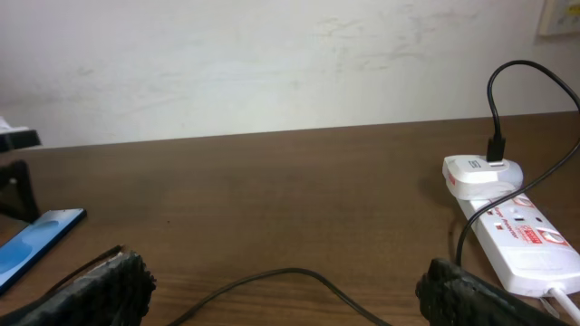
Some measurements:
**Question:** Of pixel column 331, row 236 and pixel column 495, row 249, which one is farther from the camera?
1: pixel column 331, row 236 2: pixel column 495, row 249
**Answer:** 1

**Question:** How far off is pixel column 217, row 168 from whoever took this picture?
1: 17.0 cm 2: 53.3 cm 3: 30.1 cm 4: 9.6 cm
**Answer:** 2

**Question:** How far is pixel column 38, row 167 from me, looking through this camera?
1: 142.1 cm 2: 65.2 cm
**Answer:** 2

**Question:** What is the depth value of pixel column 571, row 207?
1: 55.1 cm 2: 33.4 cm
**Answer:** 2

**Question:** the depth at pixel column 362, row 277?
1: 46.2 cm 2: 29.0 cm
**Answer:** 2

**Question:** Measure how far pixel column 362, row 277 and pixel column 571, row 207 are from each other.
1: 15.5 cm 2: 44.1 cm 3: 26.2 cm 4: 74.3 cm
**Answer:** 3

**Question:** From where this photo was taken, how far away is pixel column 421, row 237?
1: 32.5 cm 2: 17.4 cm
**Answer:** 1

